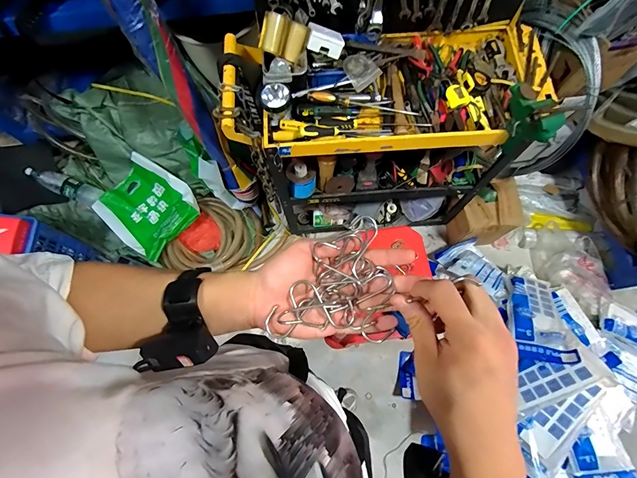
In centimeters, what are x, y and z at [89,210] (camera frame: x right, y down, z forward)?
(-107.8, -13.5, 159.2)

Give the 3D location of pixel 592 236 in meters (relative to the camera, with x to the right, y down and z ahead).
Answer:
(1.305, -0.012, 1.614)

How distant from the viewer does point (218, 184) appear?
4.759ft

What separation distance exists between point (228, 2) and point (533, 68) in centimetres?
93.6

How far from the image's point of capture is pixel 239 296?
34.5 centimetres

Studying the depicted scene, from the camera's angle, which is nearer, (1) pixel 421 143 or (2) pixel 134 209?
(1) pixel 421 143

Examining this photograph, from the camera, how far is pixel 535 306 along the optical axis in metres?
1.26

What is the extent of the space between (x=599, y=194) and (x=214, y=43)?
1.63 m

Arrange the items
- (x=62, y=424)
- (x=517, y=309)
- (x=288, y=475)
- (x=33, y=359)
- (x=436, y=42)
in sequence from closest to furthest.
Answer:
(x=62, y=424)
(x=33, y=359)
(x=288, y=475)
(x=436, y=42)
(x=517, y=309)

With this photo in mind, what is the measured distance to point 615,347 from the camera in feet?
4.59

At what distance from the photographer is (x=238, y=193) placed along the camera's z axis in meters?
1.46

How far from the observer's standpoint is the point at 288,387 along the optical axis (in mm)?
416

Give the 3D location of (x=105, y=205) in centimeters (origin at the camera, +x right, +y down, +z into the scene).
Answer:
(-98.3, -15.5, 156.3)

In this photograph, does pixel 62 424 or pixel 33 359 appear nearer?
pixel 62 424

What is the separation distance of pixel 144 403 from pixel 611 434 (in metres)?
1.45

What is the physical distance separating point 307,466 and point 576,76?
143.7 centimetres

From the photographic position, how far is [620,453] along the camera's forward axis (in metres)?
1.06

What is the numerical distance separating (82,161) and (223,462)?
1818mm

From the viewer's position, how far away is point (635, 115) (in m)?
1.21

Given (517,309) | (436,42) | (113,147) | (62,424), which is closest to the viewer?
(62,424)

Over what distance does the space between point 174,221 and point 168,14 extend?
0.76 metres

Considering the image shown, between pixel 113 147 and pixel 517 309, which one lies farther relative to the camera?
pixel 113 147

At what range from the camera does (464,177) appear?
120.9 centimetres
